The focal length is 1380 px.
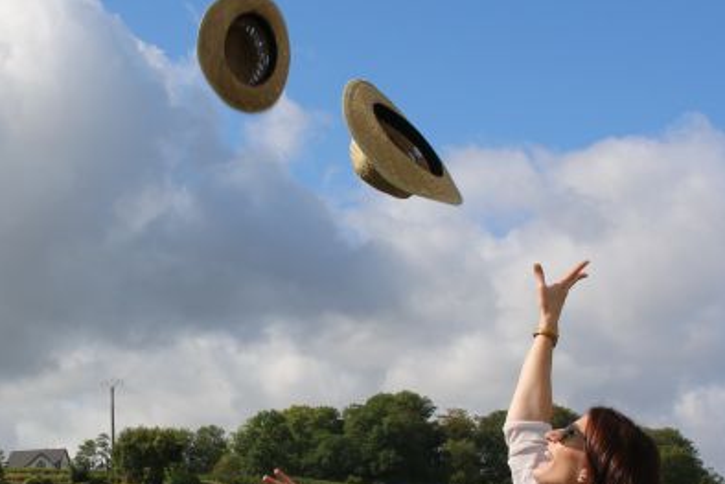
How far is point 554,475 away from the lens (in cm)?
324

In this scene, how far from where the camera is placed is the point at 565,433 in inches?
132

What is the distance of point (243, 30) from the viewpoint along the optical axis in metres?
6.23

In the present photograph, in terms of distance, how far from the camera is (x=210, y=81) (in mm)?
5883

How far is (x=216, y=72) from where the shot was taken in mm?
5949
